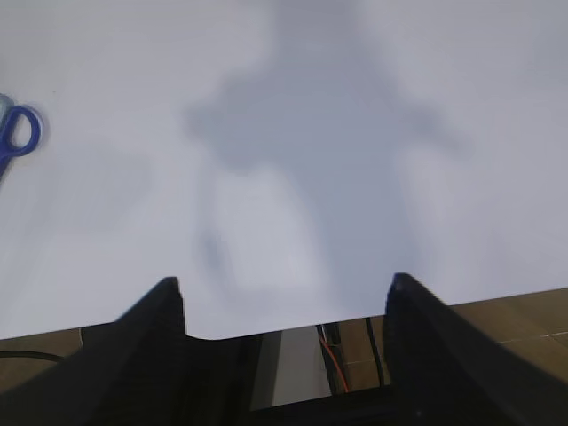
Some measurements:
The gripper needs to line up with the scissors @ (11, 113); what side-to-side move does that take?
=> Left: 183 mm
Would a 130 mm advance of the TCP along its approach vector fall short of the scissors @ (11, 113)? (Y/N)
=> Y
